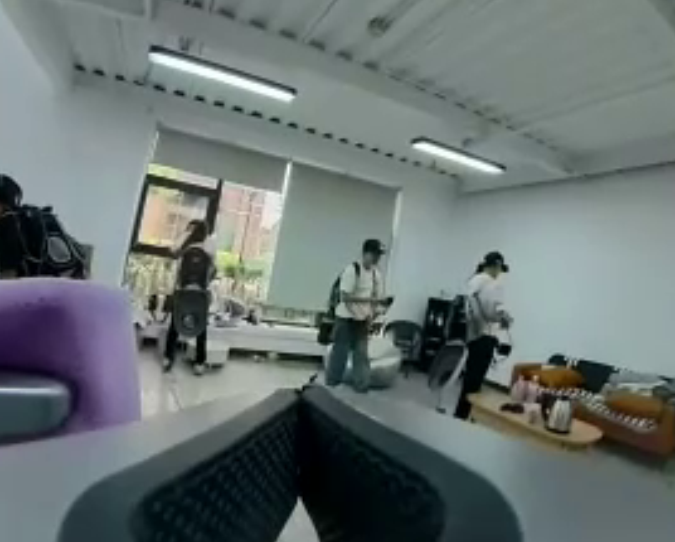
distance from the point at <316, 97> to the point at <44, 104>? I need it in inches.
~121.4in
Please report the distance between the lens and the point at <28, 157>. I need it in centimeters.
~332.1cm
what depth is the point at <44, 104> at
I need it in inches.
~129.2in
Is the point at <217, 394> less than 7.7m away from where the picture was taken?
Yes
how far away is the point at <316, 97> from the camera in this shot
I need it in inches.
~139.2in
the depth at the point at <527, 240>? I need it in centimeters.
~458.0cm
